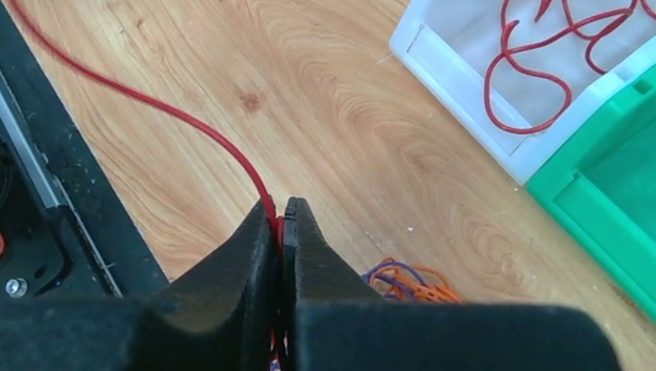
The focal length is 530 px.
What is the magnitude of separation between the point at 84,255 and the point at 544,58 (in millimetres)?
333

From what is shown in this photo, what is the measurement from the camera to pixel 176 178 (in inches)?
14.42

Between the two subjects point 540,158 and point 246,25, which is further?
point 246,25

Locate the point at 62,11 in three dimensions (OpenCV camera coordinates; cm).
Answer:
(-23.2, -15.1, 43.9)

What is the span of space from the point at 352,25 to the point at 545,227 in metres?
0.19

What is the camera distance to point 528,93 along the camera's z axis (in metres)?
0.33

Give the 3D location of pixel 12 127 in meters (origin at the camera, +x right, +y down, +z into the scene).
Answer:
(-0.252, -0.046, 0.409)

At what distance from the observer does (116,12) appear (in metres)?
0.43

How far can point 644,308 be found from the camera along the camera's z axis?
263 mm

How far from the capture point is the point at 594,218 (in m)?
0.27

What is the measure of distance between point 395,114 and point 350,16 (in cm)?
8.6

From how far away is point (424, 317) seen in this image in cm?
3.4

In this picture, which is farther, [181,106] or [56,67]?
[56,67]

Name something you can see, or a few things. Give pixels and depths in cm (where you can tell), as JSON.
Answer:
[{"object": "red wire", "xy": [122, 89]}, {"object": "white bin", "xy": [459, 83], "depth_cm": 30.3}]

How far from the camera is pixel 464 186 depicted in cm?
32.6

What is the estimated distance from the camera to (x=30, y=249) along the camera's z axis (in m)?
0.36

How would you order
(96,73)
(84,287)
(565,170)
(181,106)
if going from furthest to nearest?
(96,73), (181,106), (84,287), (565,170)

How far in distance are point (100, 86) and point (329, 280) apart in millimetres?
376
